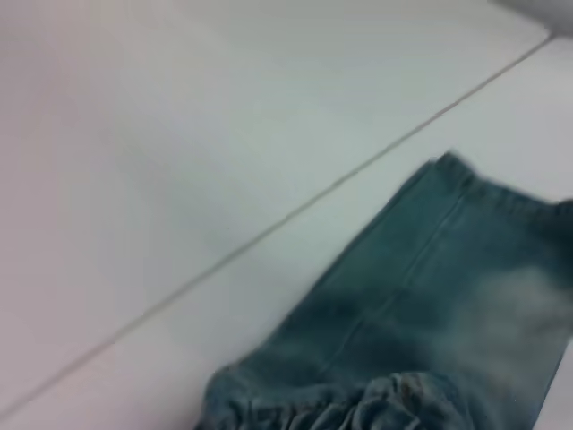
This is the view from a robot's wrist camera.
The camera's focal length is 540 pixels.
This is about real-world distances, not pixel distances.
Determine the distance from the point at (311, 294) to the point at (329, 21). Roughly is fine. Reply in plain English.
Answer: distance from the point at (311, 294) to the point at (329, 21) is roughly 0.44 meters
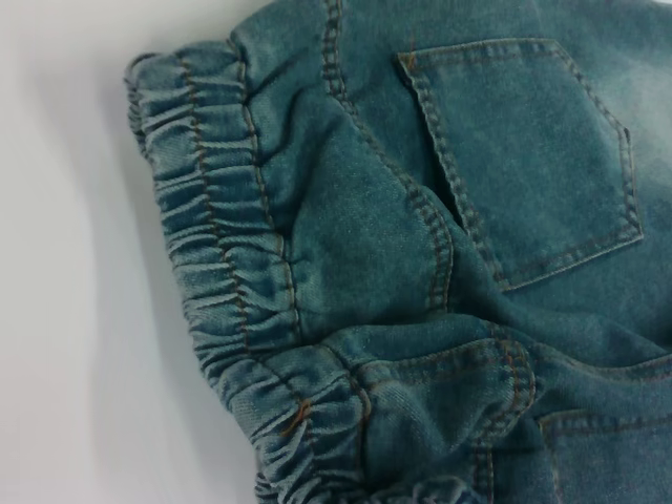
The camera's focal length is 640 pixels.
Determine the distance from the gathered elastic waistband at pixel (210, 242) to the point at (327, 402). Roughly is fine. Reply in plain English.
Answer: distance from the gathered elastic waistband at pixel (210, 242) to the point at (327, 402) is roughly 0.07 meters
